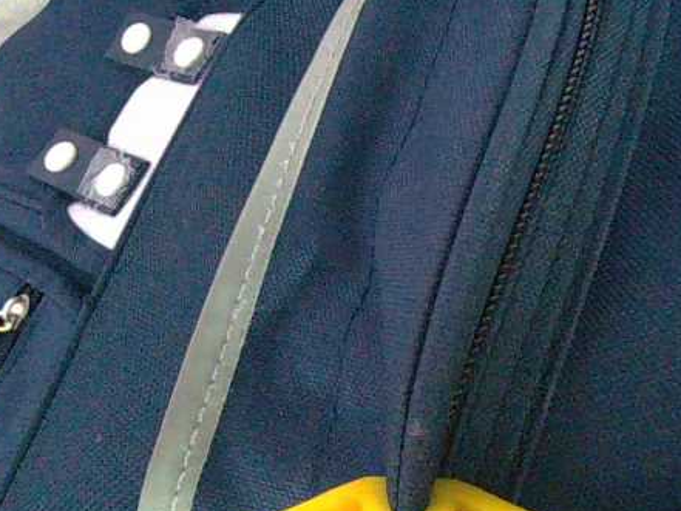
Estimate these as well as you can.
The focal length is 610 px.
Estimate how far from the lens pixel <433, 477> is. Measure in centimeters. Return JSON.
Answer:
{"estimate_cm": 7.8}
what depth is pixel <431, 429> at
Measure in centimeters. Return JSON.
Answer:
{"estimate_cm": 7.8}
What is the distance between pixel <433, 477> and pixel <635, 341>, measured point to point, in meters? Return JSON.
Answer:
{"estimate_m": 0.042}
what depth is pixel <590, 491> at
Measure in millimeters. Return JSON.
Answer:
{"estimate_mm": 90}
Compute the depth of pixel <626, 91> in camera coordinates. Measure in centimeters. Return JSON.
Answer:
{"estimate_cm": 9.3}
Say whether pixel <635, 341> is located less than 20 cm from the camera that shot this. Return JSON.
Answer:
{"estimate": true}
